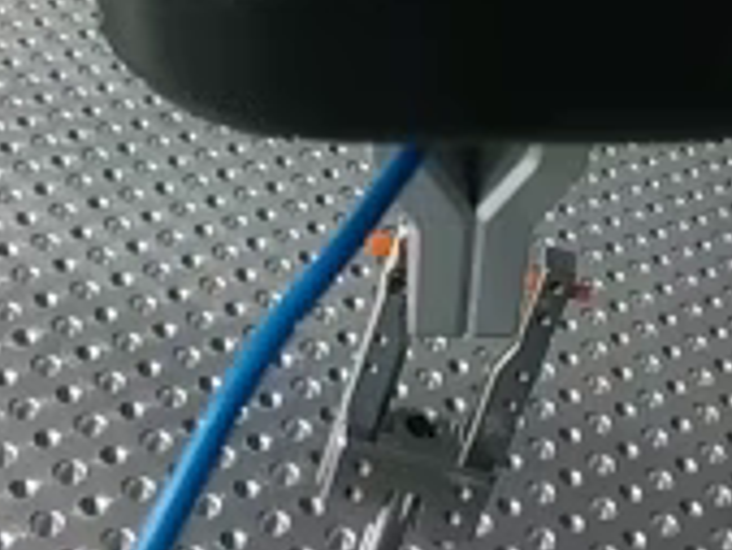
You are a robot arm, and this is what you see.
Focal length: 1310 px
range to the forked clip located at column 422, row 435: 9.7 in
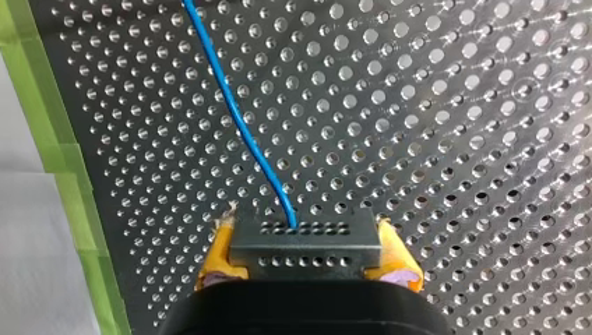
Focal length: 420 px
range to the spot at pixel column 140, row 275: 16.3 in
